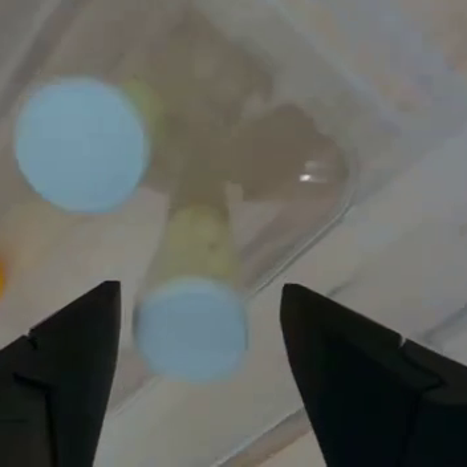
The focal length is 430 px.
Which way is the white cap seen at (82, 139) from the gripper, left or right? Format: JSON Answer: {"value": "left"}
